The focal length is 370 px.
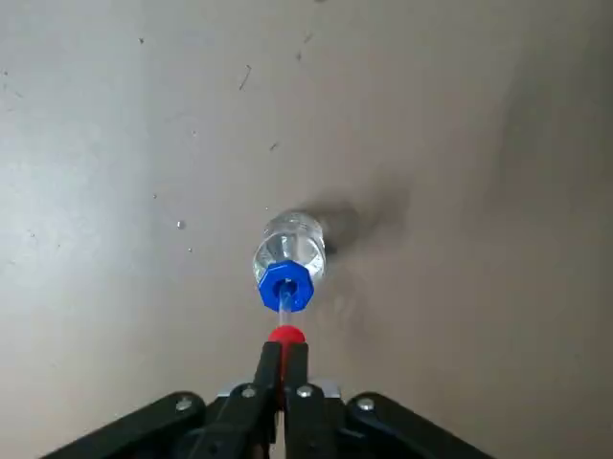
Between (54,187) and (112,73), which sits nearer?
(112,73)

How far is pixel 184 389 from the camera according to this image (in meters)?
0.397

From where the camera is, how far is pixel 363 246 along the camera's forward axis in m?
0.348

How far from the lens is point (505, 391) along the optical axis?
0.401 m

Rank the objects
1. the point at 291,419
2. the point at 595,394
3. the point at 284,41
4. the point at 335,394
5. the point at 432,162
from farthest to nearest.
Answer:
the point at 595,394
the point at 432,162
the point at 284,41
the point at 335,394
the point at 291,419

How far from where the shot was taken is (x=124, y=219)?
1.110ft

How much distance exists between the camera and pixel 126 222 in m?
0.339

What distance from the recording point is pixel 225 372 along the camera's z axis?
1.282ft

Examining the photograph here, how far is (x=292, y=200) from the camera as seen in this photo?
334 mm

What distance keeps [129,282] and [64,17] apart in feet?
0.751

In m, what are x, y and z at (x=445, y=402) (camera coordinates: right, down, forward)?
(0.152, 0.189, 0.405)

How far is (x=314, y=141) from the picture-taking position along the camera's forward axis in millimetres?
318

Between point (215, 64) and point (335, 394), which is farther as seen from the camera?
point (215, 64)

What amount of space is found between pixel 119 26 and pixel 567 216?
1.377ft

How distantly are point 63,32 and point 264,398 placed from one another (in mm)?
329

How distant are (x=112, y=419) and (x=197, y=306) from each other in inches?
7.02

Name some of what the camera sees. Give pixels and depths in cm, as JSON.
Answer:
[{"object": "blue collar", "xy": [286, 282], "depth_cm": 24.7}]

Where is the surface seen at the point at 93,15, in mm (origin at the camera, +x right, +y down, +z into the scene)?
(-168, -169, 288)
